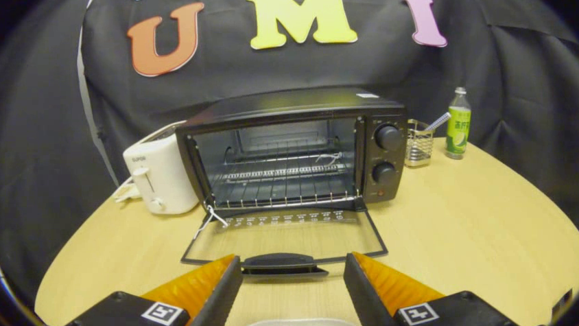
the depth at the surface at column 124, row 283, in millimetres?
239
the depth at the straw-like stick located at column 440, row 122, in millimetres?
409
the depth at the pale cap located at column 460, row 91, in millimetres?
407
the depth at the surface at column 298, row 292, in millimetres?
229
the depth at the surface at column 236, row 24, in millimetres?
584
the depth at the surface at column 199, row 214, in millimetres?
398
